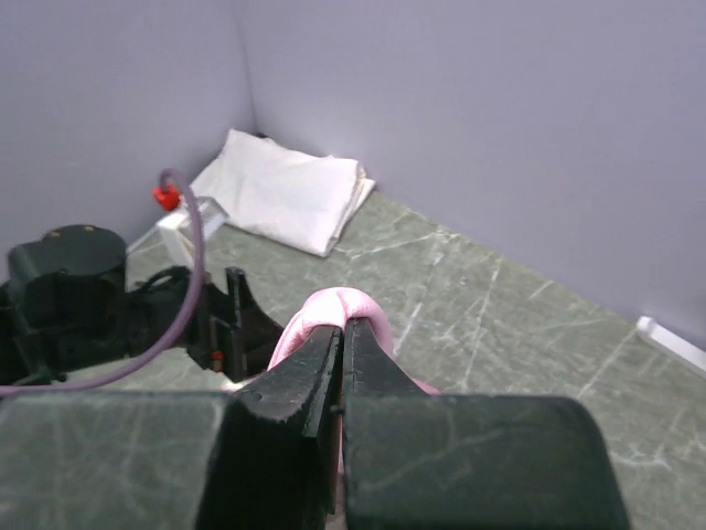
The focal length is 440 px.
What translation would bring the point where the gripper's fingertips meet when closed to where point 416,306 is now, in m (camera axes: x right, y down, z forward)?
(0.094, 0.052, 0.558)

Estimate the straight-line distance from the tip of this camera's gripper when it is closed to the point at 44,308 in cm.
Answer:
25.5

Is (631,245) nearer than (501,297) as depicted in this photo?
Yes

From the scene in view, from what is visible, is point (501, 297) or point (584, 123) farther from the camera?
point (501, 297)

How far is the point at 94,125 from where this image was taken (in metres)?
0.648

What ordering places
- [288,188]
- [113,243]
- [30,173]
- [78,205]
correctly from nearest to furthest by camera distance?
[113,243] < [30,173] < [78,205] < [288,188]

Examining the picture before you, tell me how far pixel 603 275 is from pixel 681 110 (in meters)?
0.277

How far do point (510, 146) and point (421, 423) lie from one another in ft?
2.162

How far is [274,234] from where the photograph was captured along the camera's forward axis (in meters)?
0.761

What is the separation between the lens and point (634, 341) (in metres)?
0.680

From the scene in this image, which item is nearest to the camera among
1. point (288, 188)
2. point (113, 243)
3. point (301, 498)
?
point (301, 498)

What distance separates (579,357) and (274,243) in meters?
0.534

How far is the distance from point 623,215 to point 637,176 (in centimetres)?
6.4

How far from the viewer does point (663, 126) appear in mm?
498

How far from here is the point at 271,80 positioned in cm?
83.1

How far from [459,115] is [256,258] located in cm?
40.5

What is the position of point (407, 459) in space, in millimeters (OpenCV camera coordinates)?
(3, 14, 31)

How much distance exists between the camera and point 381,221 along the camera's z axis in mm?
807

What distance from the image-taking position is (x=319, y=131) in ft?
2.793

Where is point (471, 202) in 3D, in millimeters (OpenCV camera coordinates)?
(188, -103, 741)

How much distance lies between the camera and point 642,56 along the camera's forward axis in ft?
1.531

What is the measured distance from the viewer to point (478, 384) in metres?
0.635

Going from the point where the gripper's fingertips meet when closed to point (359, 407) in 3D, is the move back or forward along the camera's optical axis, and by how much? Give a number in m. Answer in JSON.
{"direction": "back", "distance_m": 0.116}

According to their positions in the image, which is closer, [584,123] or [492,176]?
[584,123]

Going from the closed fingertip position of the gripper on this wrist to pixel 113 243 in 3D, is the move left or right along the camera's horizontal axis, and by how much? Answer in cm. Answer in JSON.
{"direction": "left", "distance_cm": 18.2}

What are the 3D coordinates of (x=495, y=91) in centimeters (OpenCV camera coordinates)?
(18.3, -23.4, 58.9)

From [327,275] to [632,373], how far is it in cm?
49.8
